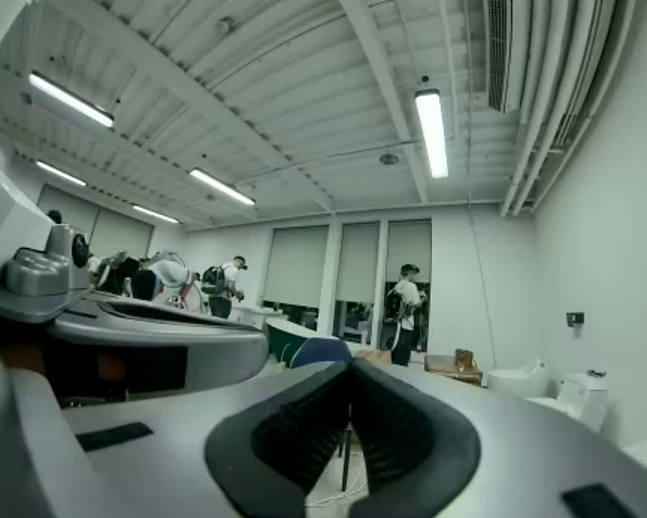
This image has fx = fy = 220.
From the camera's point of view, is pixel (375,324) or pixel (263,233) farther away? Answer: Pixel (263,233).
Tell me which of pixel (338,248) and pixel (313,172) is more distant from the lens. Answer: Pixel (338,248).
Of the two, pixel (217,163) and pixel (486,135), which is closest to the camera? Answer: Pixel (486,135).
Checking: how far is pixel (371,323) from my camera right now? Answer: 3.70 m.
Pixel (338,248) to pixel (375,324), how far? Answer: 1.57 m.
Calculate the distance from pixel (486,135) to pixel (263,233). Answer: 4.65 m.
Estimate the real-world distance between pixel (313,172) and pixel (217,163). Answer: 1.57 m.
